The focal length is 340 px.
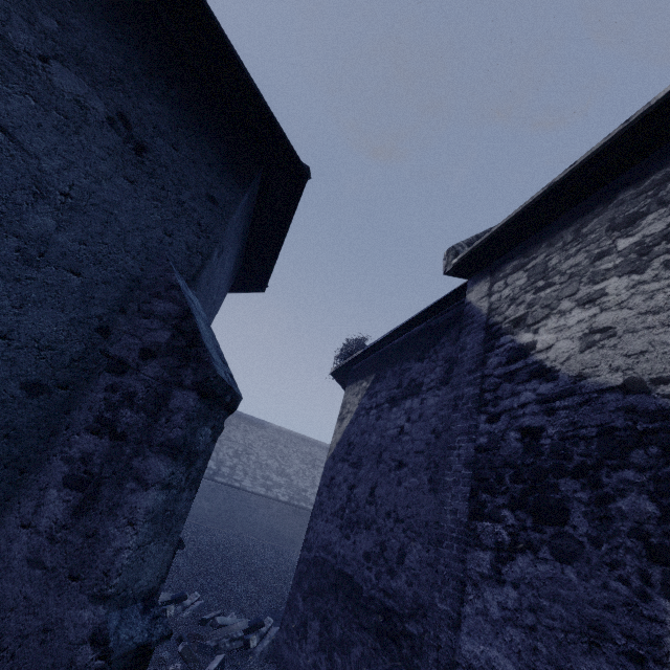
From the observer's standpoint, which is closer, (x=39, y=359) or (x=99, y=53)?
(x=39, y=359)

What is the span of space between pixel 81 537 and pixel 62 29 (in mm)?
4093

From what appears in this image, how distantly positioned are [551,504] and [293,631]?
7.07 meters

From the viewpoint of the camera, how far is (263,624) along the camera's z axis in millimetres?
7754

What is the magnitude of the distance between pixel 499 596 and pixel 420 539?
7.47 feet

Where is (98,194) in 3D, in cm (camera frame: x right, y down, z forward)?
(-216, -129, 307)

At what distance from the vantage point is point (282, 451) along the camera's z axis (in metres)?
31.0

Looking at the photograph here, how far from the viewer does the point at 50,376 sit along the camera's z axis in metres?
2.75

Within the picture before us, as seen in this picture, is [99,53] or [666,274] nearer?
[666,274]

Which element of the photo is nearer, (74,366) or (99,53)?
(74,366)

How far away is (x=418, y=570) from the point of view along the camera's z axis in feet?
15.1

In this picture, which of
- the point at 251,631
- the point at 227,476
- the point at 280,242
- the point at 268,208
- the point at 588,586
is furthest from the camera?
the point at 227,476

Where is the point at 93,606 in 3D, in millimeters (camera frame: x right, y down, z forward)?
(-1577, 1776, 2189)

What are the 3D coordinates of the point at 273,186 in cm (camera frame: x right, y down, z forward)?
(-94, -226, 512)

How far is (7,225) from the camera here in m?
2.54

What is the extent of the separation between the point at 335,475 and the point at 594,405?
6.75m

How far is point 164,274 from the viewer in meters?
3.42

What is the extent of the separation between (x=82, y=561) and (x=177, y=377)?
1.39 meters

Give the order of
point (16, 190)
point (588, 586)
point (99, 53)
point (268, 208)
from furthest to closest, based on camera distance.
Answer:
point (268, 208)
point (99, 53)
point (16, 190)
point (588, 586)

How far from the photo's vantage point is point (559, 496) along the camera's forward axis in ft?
8.43

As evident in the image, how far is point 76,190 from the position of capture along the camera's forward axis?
292 cm

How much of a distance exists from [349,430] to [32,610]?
6.96 m

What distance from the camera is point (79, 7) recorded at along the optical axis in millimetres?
2953
